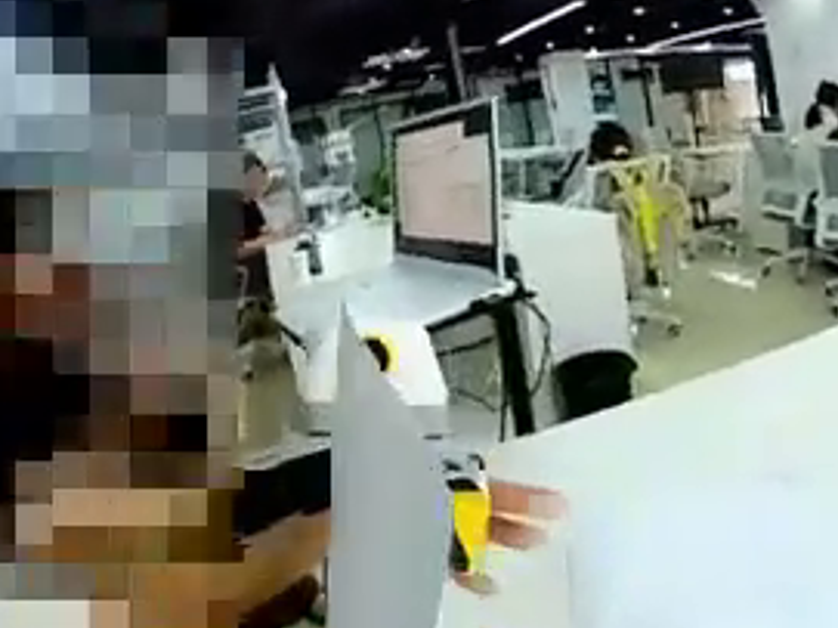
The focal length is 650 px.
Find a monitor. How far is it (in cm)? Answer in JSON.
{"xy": [446, 184], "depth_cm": 91.4}
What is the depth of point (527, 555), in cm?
53.4
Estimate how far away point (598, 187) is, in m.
2.68
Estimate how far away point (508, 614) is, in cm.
46.7
